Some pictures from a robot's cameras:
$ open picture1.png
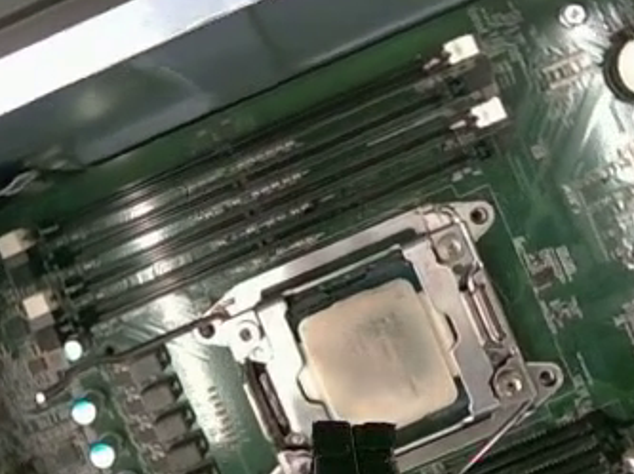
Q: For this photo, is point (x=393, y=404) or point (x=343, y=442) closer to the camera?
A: point (x=343, y=442)
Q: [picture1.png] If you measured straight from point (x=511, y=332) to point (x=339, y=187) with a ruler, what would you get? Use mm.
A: 70 millimetres
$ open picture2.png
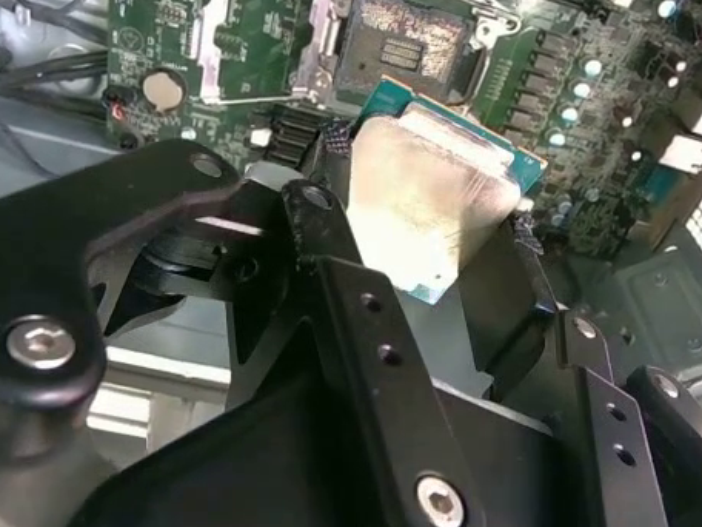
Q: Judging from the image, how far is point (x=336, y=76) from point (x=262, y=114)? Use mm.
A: 43 millimetres
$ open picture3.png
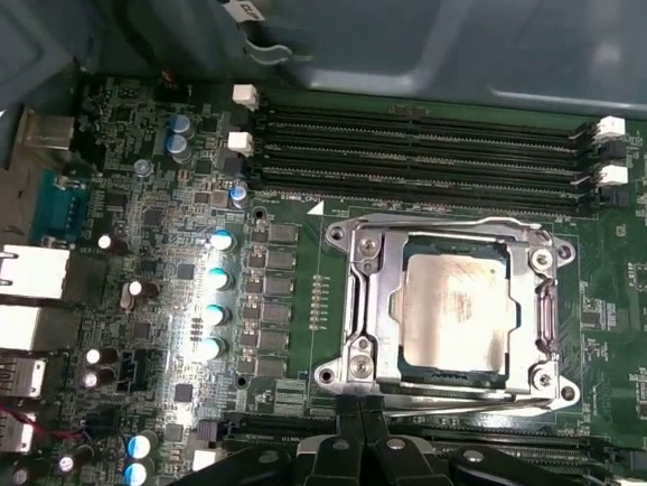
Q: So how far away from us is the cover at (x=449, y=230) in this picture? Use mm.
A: 180 millimetres
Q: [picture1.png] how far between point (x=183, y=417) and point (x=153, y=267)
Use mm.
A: 48 millimetres
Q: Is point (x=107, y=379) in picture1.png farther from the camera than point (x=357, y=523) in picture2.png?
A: yes
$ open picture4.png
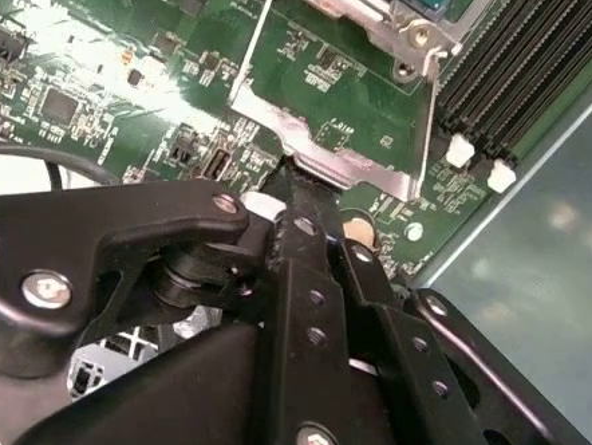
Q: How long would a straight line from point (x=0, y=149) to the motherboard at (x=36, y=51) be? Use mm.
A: 37 millimetres
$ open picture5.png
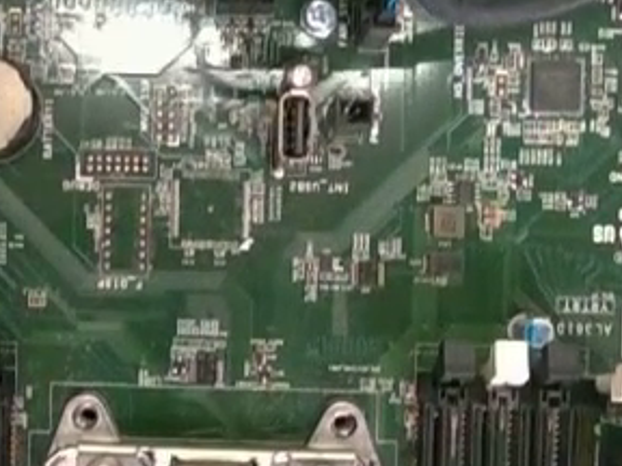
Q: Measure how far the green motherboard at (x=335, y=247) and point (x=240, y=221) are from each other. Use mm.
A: 21 millimetres
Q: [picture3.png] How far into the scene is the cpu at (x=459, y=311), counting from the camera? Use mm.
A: 168 millimetres
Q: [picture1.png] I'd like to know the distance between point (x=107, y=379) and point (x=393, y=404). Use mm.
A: 92 millimetres
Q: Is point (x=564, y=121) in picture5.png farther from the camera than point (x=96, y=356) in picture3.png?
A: yes
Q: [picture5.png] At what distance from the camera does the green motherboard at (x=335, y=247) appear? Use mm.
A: 191 millimetres
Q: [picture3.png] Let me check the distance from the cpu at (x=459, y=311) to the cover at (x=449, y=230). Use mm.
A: 34 millimetres
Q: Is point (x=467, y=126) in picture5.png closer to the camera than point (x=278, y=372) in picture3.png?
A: no
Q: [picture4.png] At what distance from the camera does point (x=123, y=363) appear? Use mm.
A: 155 millimetres
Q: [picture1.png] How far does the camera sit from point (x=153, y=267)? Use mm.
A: 243 millimetres
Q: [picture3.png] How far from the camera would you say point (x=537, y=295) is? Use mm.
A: 172 millimetres
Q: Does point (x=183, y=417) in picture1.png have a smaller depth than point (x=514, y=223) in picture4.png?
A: no
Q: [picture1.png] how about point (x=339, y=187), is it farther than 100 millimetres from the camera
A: yes
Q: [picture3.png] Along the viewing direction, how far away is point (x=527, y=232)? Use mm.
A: 178 millimetres
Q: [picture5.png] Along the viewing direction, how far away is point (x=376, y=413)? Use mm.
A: 188 millimetres
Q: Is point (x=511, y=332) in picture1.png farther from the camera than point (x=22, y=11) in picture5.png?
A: yes
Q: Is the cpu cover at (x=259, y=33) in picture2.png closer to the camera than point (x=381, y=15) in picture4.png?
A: no
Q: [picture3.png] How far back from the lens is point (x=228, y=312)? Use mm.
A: 173 millimetres
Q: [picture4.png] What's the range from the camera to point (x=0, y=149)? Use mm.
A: 182 millimetres
